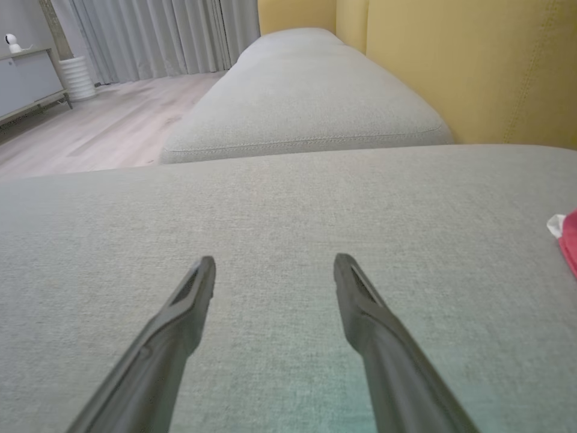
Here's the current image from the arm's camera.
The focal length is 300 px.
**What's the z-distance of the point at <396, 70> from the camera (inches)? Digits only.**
37

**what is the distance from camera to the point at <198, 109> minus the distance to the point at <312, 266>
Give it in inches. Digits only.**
19

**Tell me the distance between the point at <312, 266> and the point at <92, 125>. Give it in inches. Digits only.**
94

